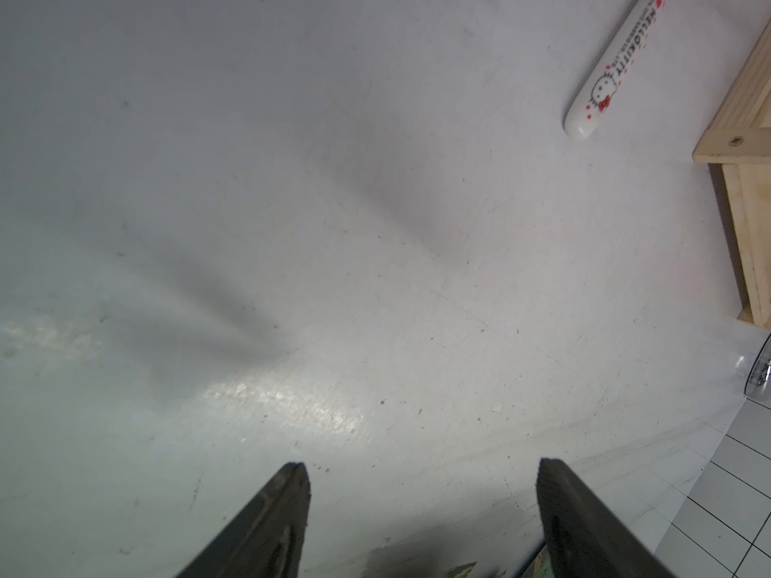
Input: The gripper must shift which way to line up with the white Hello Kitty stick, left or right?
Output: right
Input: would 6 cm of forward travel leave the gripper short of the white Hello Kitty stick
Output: yes
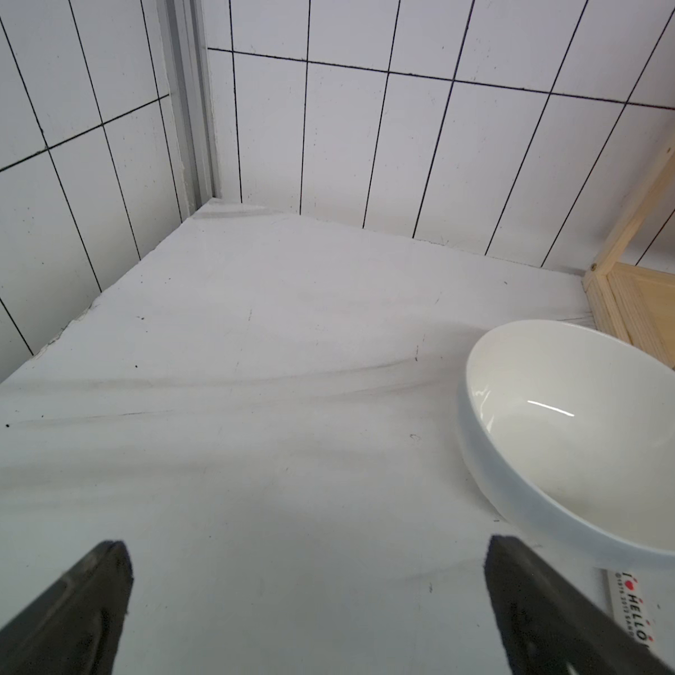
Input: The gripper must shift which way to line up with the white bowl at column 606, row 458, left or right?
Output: right
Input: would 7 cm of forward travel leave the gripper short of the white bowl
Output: yes
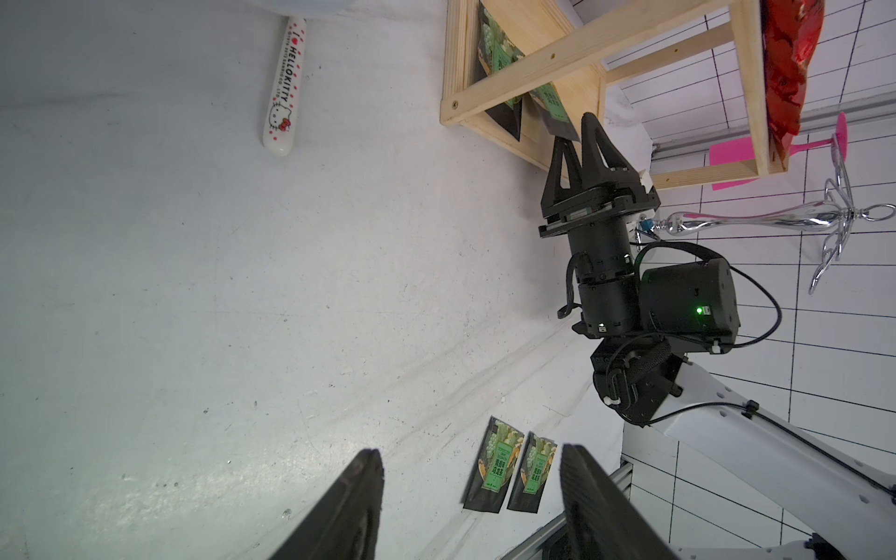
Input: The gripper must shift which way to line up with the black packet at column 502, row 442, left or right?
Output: right
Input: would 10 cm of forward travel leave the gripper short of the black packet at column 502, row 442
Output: yes
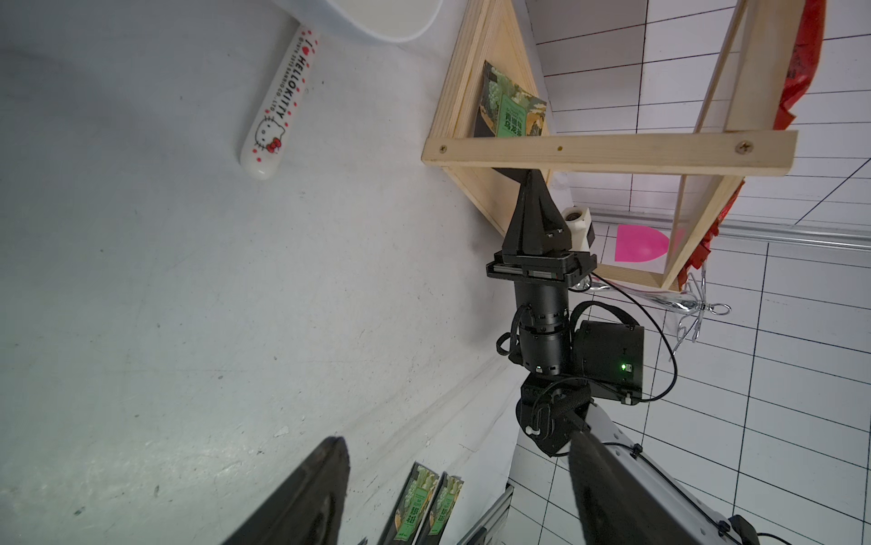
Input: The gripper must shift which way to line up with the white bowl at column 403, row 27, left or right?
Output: left
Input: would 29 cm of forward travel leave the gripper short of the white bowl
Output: no
